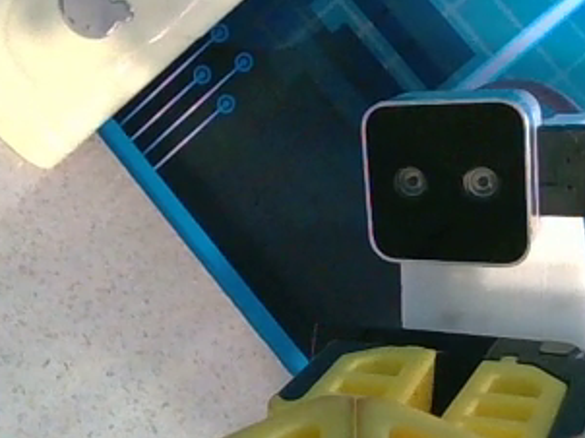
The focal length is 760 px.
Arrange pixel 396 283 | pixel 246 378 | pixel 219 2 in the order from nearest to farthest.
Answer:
pixel 219 2, pixel 246 378, pixel 396 283

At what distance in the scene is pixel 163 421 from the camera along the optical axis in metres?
0.476

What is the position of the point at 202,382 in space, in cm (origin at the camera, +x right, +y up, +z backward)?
(-6.2, -11.3, -53.9)

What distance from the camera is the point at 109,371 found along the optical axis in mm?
467

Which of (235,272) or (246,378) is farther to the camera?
(235,272)

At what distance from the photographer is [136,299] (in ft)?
1.785

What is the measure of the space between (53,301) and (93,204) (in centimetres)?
12.9

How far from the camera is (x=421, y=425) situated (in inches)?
3.23

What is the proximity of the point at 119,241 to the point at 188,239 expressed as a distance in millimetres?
125

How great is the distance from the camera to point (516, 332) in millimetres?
191

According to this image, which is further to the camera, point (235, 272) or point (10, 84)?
point (235, 272)

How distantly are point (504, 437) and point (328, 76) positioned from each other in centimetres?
57.6

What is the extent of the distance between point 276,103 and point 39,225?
0.265m

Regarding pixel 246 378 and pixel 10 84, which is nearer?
pixel 10 84

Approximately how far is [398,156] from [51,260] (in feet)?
1.170

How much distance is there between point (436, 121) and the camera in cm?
18.5

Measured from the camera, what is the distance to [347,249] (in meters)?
0.700

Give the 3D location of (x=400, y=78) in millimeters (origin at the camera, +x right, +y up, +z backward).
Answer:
(97, 126, -667)

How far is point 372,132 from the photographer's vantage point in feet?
0.633

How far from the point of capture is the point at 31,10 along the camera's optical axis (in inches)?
19.75

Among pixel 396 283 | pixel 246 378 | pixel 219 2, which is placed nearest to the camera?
pixel 219 2

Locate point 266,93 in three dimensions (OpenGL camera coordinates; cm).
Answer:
(-2.4, 11.7, -70.0)

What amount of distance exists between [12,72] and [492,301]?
1.396ft
